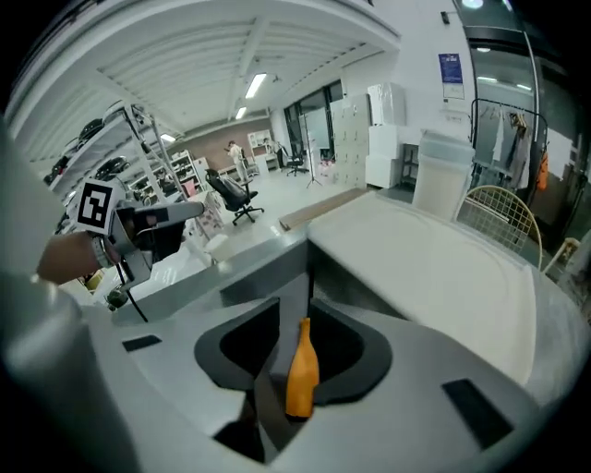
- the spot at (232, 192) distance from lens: 2.14 m.
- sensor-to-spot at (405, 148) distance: 1.53 m.
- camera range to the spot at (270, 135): 5.23 m.
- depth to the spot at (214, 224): 1.82 m.
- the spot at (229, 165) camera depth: 5.26 m.
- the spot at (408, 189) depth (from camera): 1.85 m.
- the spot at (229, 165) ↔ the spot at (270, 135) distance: 2.17 m.
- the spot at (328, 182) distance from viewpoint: 3.33 m.
